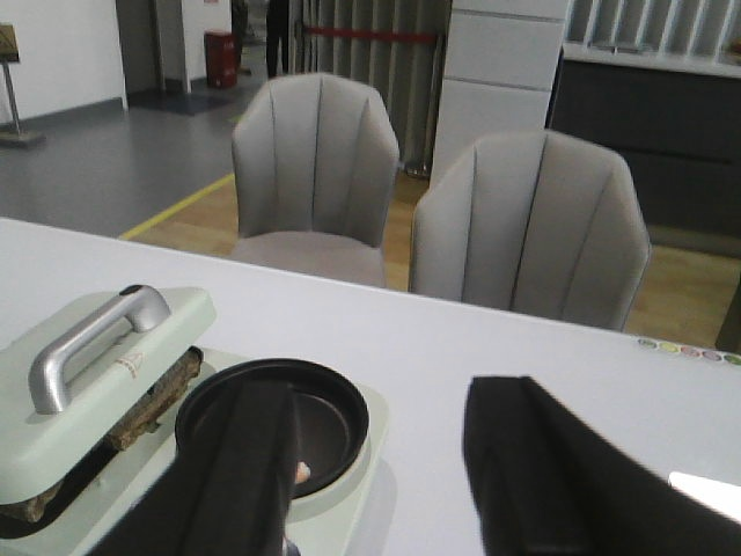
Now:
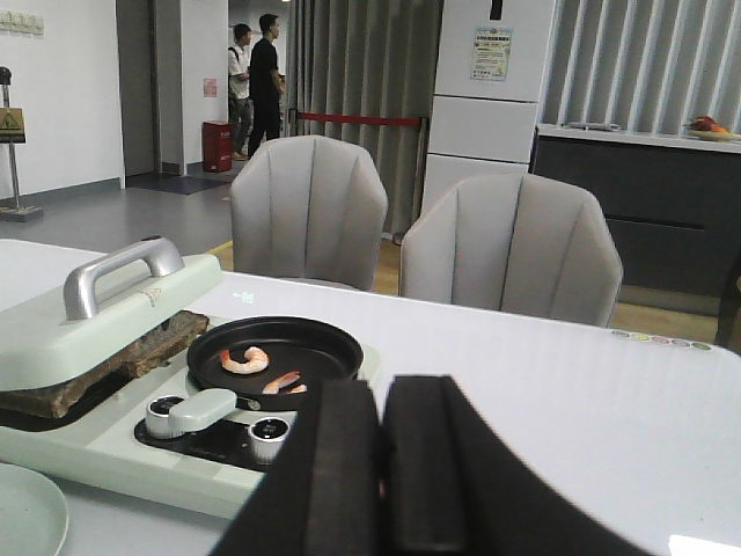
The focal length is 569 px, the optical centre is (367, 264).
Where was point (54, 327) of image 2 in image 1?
[21, 426]
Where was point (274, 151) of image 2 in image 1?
[277, 93]
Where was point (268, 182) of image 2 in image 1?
[271, 129]
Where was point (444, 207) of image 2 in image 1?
[459, 172]
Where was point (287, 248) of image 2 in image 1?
[294, 201]
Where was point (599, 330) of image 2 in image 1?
[623, 338]
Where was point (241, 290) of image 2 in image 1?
[241, 286]
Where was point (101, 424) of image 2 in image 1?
[81, 525]
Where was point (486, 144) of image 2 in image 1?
[507, 70]
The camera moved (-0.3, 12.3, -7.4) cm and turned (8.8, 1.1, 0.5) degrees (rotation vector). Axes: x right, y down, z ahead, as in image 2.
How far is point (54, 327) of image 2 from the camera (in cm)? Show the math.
Same point in image 1: (21, 426)
Lens distortion: small
Without the rotation = (21, 426) rotated by (-8.8, -1.1, -0.5) degrees = (-13, 532)
Disparity in y = 532 − 327 = 205 px
Pixels from centre = 532 − 264 = 268 px
Depth = (focal length × move down − pixels from centre × move ahead) / disparity = (569 × 12.3 − 268 × (-7.4)) / 205 = (6998.7 − (-1983.2)) / 205 = 8981.9 / 205 = 43.8 cm
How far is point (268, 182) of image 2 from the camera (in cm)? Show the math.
Same point in image 1: (271, 129)
Lens distortion: small
Without the rotation = (271, 129) rotated by (-8.8, -1.1, -0.5) degrees = (261, 219)
Disparity in y = 219 − 182 = 37 px
Pixels from centre = 219 − 264 = -45 px
Depth = (focal length × move down − pixels from centre × move ahead) / disparity = (569 × 12.3 − (-45) × (-7.4)) / 37 = (6998.7 − 333) / 37 = 6665.7 / 37 = 180.2 cm
